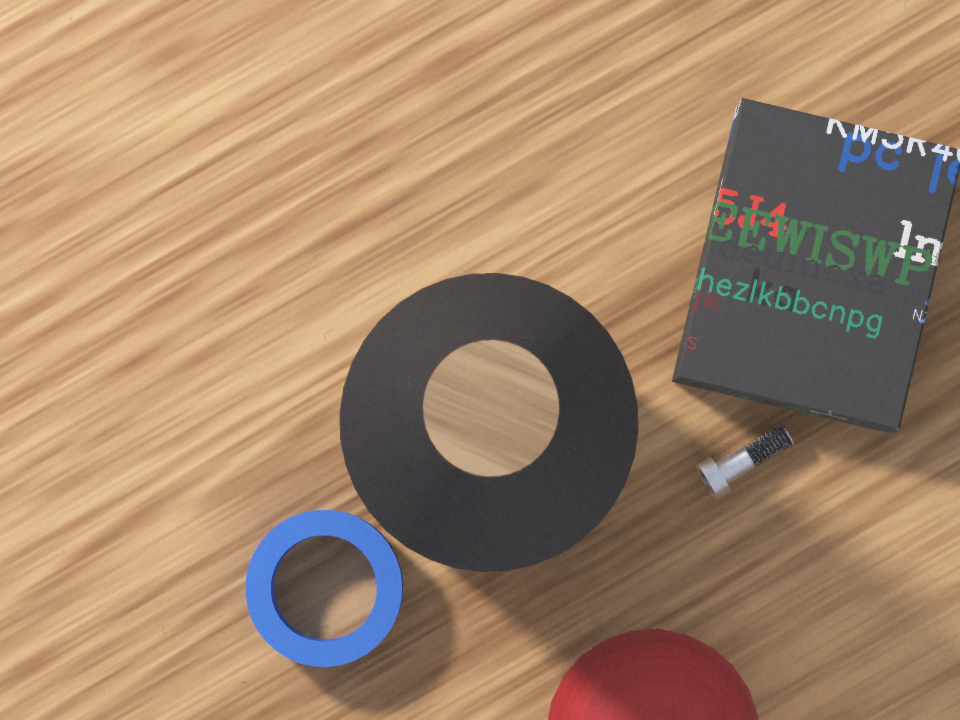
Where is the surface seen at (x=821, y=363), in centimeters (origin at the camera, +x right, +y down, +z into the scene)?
(10.2, 0.1, 103.5)

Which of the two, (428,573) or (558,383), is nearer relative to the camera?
(558,383)

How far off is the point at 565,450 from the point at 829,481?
0.800 ft

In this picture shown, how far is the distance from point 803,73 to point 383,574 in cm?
20.2

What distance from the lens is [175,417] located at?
3.482ft

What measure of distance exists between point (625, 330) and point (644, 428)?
3.1cm

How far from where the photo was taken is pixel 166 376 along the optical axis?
1.062 meters

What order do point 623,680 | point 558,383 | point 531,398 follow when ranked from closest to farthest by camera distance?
point 531,398 → point 558,383 → point 623,680

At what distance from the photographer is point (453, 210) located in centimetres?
106.4

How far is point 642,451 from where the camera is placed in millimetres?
1061

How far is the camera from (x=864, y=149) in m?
1.038

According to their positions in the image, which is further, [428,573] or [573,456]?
[428,573]

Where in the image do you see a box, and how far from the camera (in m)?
(818,266), 1.037 m

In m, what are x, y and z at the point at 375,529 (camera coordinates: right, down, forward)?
(-0.032, 0.051, 1.042)

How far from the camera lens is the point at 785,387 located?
1035 mm

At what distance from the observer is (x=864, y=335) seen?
1.036 m

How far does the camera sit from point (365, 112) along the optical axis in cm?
106.6

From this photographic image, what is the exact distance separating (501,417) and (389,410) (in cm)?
8.8
